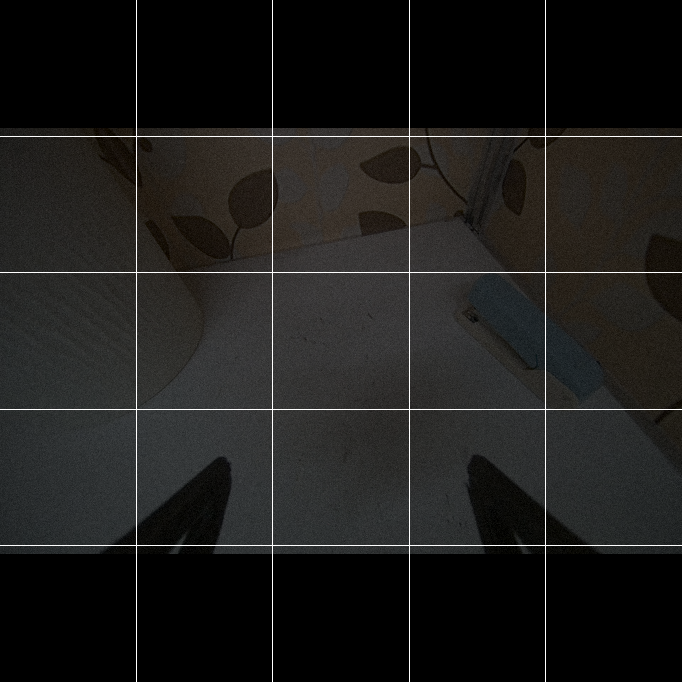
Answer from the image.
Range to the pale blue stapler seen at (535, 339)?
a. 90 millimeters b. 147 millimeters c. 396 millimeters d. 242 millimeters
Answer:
d
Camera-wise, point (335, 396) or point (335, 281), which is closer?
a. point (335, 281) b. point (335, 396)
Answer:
b
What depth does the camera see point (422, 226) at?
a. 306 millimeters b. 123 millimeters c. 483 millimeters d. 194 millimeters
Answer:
c
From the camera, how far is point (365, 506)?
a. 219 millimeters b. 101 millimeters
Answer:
a
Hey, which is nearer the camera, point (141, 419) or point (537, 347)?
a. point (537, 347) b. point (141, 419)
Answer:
a
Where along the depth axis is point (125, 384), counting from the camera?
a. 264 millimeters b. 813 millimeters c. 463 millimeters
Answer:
a
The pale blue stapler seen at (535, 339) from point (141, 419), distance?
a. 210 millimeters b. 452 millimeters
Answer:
b
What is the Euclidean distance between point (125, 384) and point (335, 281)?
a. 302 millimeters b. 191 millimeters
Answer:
a
